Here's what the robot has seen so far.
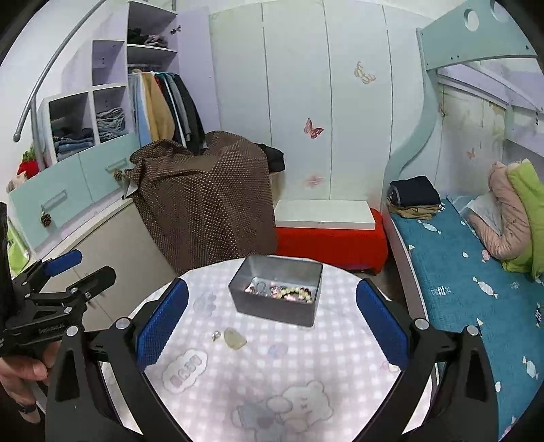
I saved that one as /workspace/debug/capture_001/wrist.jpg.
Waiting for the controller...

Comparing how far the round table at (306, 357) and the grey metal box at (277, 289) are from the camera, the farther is the grey metal box.
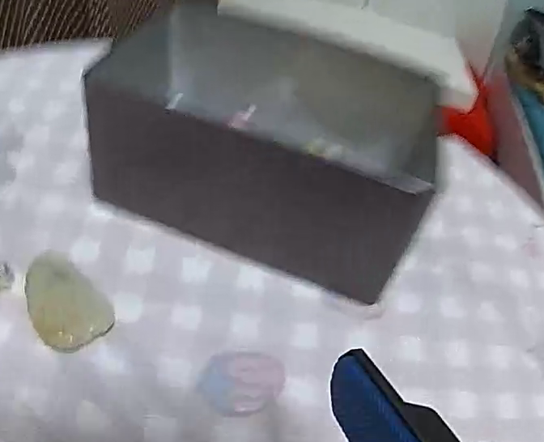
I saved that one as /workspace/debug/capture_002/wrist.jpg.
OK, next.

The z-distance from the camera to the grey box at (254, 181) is 0.189 m.
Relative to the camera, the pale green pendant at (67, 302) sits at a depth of 0.185 m.
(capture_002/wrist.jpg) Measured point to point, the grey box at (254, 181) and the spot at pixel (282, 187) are 0.011 m apart.
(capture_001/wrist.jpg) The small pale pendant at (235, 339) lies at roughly 0.308 m from the camera.
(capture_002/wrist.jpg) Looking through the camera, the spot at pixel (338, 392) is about 0.113 m away.
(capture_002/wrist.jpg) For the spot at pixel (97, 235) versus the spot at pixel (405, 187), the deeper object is the spot at pixel (97, 235).
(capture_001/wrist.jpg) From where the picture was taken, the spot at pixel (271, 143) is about 1.342 m away.
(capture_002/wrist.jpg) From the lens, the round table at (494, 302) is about 0.233 m away.
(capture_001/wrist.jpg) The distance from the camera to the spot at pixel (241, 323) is 0.339 m.
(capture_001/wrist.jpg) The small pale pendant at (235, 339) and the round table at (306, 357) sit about 0.121 m from each other.
